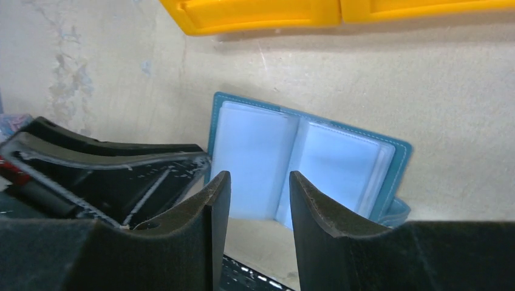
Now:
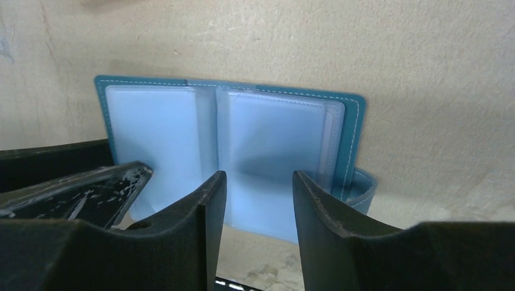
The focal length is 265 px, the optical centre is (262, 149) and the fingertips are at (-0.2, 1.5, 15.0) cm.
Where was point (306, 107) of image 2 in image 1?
[366, 143]
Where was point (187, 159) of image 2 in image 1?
[267, 167]
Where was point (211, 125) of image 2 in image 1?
[289, 145]
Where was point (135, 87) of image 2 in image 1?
[243, 105]
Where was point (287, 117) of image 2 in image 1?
[348, 148]
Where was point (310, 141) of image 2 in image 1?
[362, 170]
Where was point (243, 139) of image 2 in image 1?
[310, 160]
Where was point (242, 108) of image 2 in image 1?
[316, 136]
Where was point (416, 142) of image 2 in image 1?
[449, 184]
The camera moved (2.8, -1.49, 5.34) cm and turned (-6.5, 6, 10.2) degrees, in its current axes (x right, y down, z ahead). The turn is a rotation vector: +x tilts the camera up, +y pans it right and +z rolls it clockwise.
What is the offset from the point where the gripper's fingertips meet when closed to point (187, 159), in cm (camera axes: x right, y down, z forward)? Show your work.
Match in image 1: (267, 167)
Lens distortion: small
With the camera's turn undone = (267, 167) rotated by (6.5, -6, -10.2) degrees = (240, 138)
Parallax in x = 240 - 187 = 53 px
Pixels from centre = 240 - 262 = -22 px
Depth = (focal length * move right - pixels from centre * move ahead) / parallax = (265 * 2.8 - (-22) * 5.34) / 53 = (742 - (-117.48)) / 53 = 859.48 / 53 = 16.2 cm
Right of the camera = (x - centre x) * depth / focal length = (187 - 262) * 16.2 / 265 = -4.6 cm
Down from the camera = (y - centre y) * depth / focal length = (159 - 149) * 16.2 / 265 = 0.6 cm
Offset = (right, down, depth) - fingertips = (-4.6, 0.6, 16.2) - (-0.2, 1.5, 15.0) = (-4.4, -0.9, 1.2) cm
Between the fingers? maybe
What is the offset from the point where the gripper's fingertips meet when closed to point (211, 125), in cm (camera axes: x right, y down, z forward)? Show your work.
Match in image 1: (289, 145)
Lens distortion: small
With the camera's turn undone = (289, 145) rotated by (6.5, -6, -10.2) degrees = (258, 113)
Parallax in x = 258 - 211 = 47 px
Pixels from centre = 258 - 262 = -4 px
Depth = (focal length * move right - pixels from centre * move ahead) / parallax = (265 * 2.8 - (-4) * 5.34) / 47 = (742 - (-21.36)) / 47 = 763.36 / 47 = 16.2 cm
Right of the camera = (x - centre x) * depth / focal length = (211 - 262) * 16.2 / 265 = -3.1 cm
Down from the camera = (y - centre y) * depth / focal length = (125 - 149) * 16.2 / 265 = -1.5 cm
Offset = (right, down, depth) - fingertips = (-3.1, -1.5, 16.2) - (-0.2, 1.5, 15.0) = (-2.9, -3.0, 1.2) cm
Between the fingers? no
